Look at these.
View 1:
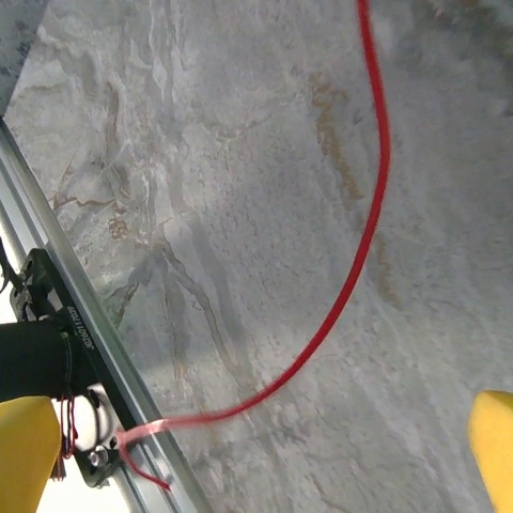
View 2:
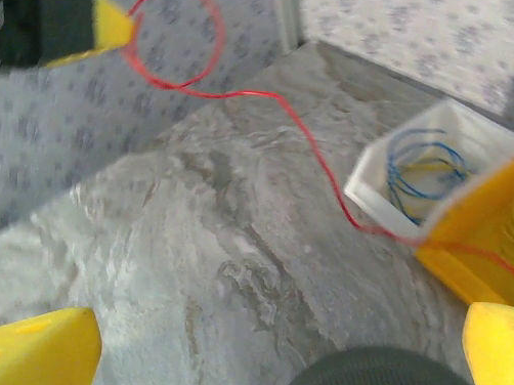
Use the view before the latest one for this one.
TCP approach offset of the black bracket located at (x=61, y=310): 8.6 inches
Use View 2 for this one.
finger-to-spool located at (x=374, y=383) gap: 11.1 inches
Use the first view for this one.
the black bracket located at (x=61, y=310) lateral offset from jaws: Left 6.4 inches
